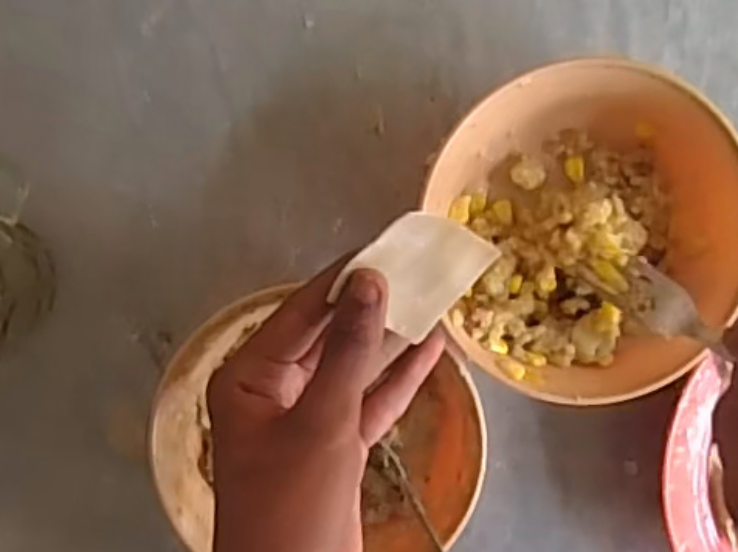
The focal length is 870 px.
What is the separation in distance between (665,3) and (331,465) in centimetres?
26.3

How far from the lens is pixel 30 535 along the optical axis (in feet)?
1.45

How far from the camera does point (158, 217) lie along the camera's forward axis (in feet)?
1.36

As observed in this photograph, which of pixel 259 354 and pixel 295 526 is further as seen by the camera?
pixel 259 354

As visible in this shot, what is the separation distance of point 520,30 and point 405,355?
16.1 cm

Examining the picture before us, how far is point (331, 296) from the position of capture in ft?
1.06

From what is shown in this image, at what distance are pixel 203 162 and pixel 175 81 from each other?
3.9cm

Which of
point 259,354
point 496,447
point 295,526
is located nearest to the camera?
point 295,526

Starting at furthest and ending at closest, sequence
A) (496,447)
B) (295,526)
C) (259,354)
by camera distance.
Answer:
1. (496,447)
2. (259,354)
3. (295,526)

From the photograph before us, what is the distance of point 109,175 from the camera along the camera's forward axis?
41.2cm

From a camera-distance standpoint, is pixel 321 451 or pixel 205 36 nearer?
pixel 321 451

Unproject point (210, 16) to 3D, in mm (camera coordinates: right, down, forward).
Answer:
(-73, -120, 403)

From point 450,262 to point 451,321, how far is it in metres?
0.06

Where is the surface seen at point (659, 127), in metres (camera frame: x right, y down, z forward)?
(0.132, -0.067, 0.389)

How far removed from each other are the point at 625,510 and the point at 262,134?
0.854 ft

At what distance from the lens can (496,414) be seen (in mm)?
430

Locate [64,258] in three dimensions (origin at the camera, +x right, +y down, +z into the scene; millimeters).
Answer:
(-144, -8, 418)

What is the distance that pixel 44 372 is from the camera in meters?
0.43

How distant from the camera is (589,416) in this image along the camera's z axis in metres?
0.43

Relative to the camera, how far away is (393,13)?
400 mm

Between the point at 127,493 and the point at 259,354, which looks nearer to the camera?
the point at 259,354

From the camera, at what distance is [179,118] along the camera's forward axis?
16.08 inches

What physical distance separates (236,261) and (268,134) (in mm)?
63
